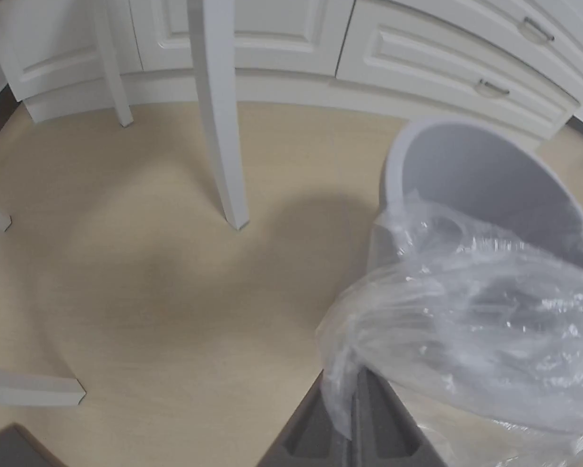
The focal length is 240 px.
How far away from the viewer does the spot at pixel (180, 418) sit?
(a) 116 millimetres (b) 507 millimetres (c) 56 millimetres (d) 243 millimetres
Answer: d
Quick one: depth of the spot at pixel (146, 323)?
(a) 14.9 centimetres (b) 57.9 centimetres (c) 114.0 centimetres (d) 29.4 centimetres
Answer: d
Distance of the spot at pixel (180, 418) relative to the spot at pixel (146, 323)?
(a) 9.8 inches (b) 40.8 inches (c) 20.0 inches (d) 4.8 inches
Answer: d
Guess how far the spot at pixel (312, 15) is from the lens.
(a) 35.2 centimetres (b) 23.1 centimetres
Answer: a
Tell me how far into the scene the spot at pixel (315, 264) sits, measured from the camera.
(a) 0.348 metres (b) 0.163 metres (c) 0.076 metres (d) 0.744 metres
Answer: a
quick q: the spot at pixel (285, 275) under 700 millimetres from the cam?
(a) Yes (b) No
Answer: a
